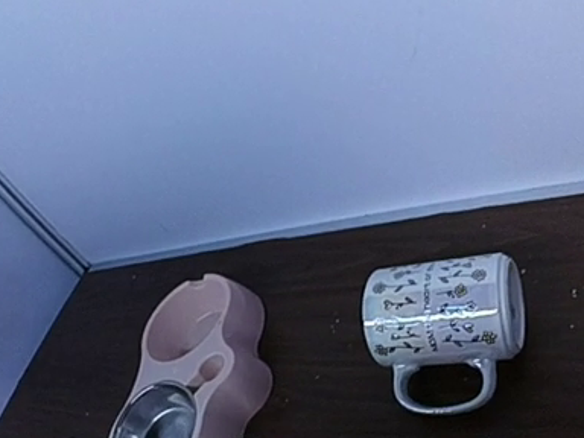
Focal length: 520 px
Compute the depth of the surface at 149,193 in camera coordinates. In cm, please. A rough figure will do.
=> 79 centimeters
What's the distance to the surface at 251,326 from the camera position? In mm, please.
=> 578 millimeters
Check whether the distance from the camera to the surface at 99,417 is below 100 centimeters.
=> Yes
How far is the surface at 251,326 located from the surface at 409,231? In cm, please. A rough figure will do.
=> 21 centimeters
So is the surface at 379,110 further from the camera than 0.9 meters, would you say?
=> No
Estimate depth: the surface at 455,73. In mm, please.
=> 484 millimeters
